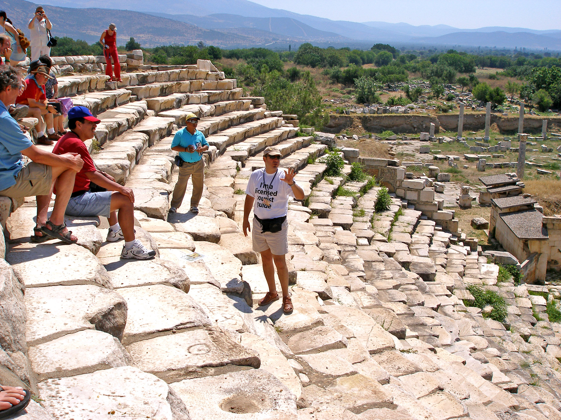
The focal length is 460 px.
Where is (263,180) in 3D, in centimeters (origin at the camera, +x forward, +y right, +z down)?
(462, -17, -29)

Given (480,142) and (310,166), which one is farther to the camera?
(480,142)

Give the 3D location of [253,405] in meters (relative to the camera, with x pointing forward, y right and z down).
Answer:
(2.50, -0.15, 1.05)

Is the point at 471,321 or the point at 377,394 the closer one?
the point at 377,394

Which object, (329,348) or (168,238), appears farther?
(168,238)

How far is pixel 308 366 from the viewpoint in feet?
12.2

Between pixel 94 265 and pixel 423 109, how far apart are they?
44025mm

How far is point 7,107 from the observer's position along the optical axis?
11.5ft

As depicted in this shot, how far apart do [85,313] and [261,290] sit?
8.42 ft

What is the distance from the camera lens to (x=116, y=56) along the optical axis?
39.0ft

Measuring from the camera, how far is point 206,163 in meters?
9.41

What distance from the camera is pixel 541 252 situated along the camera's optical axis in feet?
41.9

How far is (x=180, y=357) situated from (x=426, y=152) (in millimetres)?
29756

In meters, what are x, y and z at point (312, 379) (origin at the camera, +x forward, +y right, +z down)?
(3.53, 0.24, 1.29)

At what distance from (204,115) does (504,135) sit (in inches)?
1347

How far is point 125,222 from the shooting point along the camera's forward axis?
404cm

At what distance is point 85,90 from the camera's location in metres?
10.7

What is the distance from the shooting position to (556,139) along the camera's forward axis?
3709 cm

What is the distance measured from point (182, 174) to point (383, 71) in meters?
65.4

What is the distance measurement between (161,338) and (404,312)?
4.75 meters

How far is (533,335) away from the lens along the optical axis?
8.95 meters

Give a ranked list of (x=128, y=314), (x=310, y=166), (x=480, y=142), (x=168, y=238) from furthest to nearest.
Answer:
(x=480, y=142), (x=310, y=166), (x=168, y=238), (x=128, y=314)

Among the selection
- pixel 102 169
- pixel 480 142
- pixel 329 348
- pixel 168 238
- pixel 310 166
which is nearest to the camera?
pixel 329 348
